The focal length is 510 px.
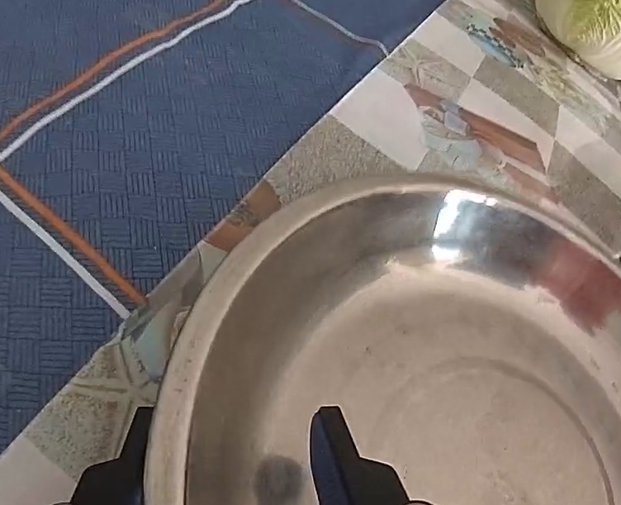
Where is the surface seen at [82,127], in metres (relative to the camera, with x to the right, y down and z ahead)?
(-0.089, -0.052, 0.184)

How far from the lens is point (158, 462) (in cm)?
8.7

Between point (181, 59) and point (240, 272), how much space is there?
0.146 m

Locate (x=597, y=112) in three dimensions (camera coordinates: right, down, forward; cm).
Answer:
(23.7, -11.5, 35.5)

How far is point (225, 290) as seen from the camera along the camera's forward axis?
118mm

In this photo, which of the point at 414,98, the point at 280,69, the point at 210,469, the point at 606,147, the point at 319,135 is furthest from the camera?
the point at 606,147

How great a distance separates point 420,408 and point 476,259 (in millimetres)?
63

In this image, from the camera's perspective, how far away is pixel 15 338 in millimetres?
130

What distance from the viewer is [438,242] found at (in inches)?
7.07

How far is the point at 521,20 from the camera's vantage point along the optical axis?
0.413 metres

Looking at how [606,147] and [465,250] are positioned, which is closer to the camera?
[465,250]

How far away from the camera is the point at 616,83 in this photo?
0.429 metres

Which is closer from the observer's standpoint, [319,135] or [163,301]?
[163,301]

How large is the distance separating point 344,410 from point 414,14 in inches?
11.48

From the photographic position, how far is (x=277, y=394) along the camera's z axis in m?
0.136

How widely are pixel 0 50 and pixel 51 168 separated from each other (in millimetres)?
89

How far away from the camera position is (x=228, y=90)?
22.0 cm

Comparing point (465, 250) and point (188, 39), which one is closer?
point (465, 250)

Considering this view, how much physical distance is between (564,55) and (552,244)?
31.3cm

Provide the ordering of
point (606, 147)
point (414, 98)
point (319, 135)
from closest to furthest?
point (319, 135)
point (414, 98)
point (606, 147)

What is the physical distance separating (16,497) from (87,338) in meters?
0.053

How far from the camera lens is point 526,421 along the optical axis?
16.3 centimetres

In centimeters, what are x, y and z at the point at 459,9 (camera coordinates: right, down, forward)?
(12.5, -19.4, 36.3)
